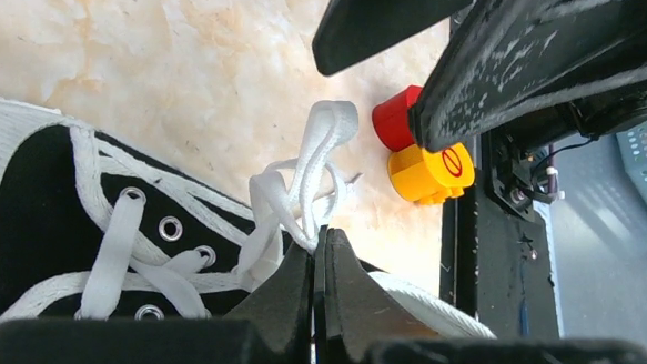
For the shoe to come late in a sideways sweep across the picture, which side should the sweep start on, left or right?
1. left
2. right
2
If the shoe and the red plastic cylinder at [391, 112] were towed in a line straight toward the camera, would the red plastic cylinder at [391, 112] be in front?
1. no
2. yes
1
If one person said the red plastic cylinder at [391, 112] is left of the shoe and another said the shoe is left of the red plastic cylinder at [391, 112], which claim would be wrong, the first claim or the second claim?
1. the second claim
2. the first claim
2
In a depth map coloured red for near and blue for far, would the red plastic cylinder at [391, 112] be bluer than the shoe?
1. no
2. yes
2
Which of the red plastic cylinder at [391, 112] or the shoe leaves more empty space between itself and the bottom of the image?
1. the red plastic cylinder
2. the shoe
1
